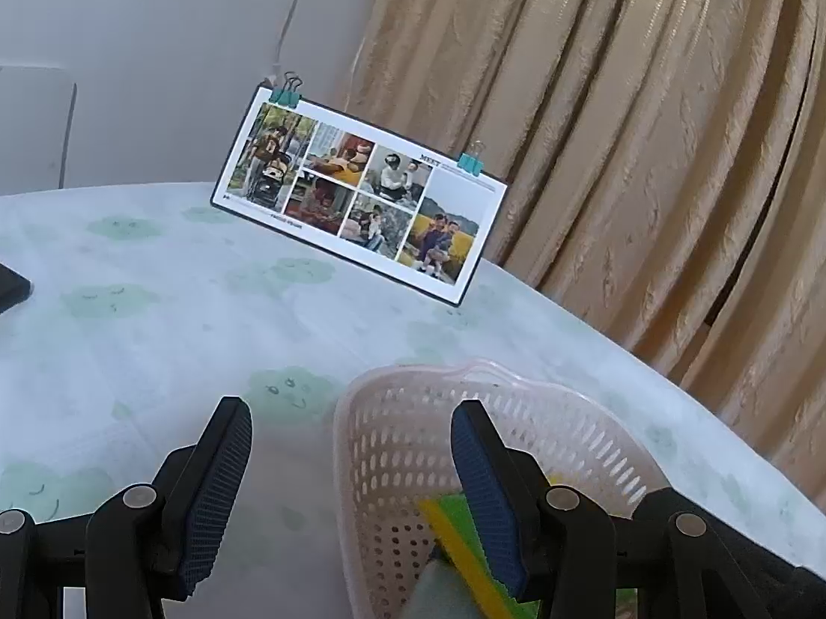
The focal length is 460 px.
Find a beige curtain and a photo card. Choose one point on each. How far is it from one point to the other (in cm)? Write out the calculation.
Beige curtain: at (683, 79), depth ≈ 68.5 cm
Photo card: at (359, 199), depth ≈ 47.3 cm
Difference in the image plane ≈ 75.1 cm
Depth difference = 68.5 - 47.3 = 21.2 cm
Total distance = √(difference in the image plane² + depth difference²) = √(75.1² + 21.2²) = 78.0 cm
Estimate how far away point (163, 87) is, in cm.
83.1
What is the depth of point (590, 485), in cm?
21.1
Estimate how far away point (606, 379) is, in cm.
44.7
